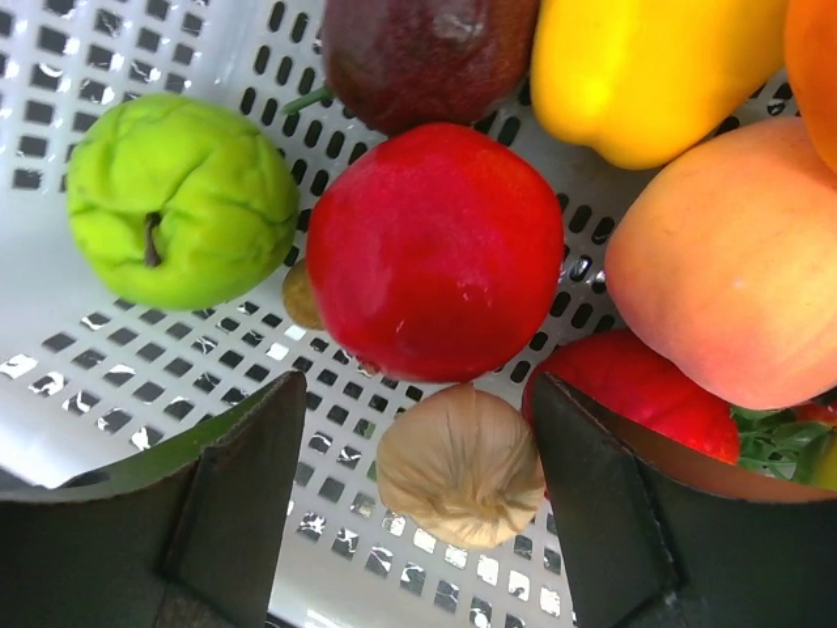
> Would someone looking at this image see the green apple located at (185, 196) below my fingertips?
No.
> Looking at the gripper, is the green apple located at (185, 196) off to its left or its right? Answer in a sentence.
The green apple located at (185, 196) is positioned to the gripper's left.
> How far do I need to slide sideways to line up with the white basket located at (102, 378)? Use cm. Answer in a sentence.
The arm's lateral step to align the jaws with the white basket located at (102, 378) is 9cm to the left.
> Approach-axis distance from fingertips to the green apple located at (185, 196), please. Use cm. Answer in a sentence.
The fingertips would draw level with the green apple located at (185, 196) after a forward move of 4cm.
